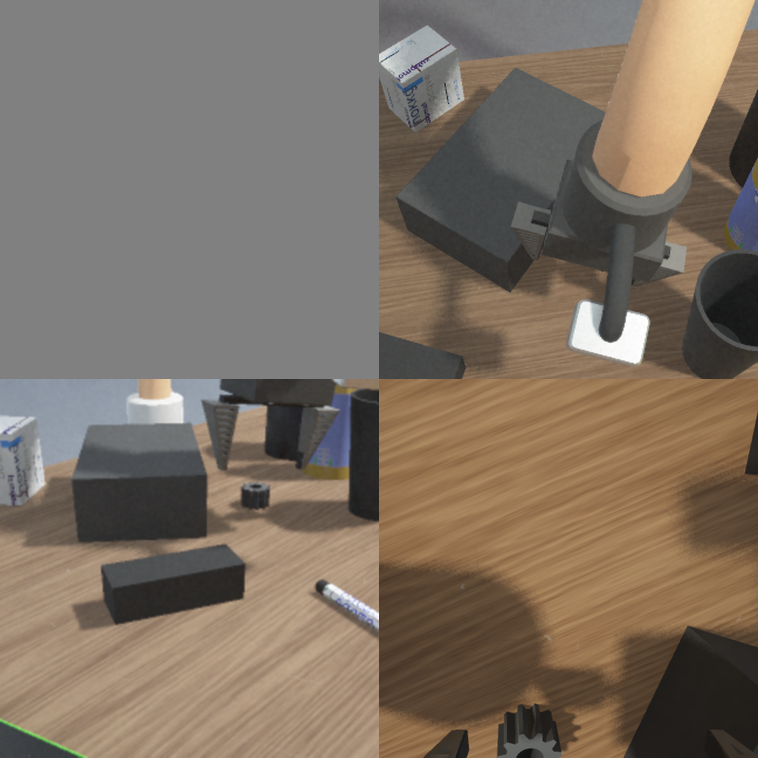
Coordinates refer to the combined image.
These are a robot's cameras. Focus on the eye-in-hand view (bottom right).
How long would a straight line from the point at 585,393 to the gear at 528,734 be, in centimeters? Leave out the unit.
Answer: 14.0
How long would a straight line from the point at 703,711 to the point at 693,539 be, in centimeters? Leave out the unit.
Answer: 7.1
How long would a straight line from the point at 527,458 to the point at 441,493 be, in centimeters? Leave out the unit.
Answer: 3.5
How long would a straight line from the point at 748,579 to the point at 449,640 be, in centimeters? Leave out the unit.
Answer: 14.0
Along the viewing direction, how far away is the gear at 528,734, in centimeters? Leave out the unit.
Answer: 14.2
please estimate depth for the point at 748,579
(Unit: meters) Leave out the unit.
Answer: 0.159
